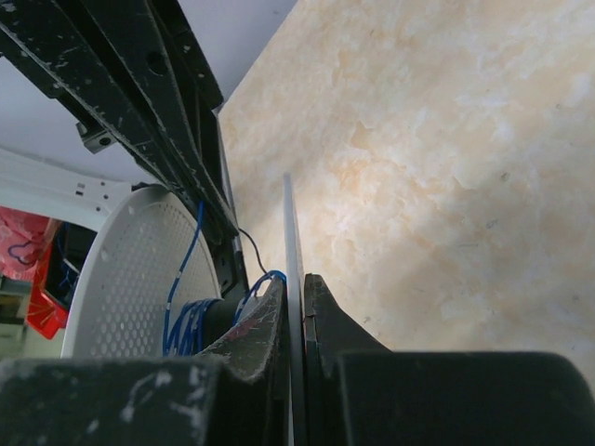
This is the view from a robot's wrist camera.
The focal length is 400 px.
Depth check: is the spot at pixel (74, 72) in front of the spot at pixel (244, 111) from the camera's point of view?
yes
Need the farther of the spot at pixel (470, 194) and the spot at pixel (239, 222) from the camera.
the spot at pixel (239, 222)
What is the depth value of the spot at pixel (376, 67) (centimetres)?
45.7 cm
